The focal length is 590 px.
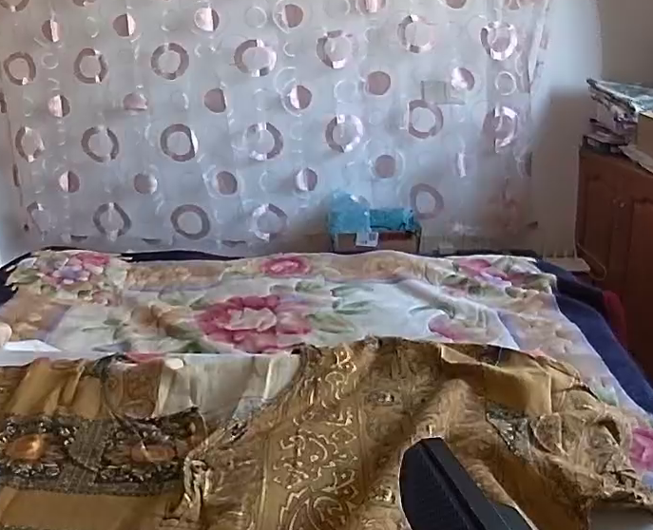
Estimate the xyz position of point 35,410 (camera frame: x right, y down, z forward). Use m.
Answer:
(-0.232, 0.119, 0.426)

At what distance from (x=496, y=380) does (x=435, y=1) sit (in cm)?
188.5

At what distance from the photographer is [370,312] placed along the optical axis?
1.291 metres

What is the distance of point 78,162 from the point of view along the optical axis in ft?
7.088

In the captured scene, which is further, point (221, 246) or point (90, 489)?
point (221, 246)

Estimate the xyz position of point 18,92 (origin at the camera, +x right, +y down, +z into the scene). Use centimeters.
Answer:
(-120.0, -71.5, 205.9)

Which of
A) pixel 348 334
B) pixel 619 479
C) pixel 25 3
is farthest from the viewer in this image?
pixel 25 3

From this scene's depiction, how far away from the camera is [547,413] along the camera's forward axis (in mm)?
415

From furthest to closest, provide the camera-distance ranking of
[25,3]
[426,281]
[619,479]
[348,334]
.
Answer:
[25,3] > [426,281] > [348,334] > [619,479]

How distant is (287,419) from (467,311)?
936mm

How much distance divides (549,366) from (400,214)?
169.8 centimetres

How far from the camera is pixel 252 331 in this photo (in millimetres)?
1204

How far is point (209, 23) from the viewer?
6.638ft

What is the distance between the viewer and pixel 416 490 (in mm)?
108

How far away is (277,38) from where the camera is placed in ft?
6.732

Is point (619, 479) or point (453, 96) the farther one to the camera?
point (453, 96)

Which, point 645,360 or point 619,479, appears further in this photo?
point 645,360

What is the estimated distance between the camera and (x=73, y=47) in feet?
6.627

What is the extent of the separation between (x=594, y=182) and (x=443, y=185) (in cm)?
59.5

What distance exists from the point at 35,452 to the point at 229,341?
78.2 centimetres

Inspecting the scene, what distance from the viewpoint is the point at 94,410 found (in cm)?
43.3

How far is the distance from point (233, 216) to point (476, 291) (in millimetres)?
1141

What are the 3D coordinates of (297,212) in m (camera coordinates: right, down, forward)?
(-0.110, -0.200, 2.245)
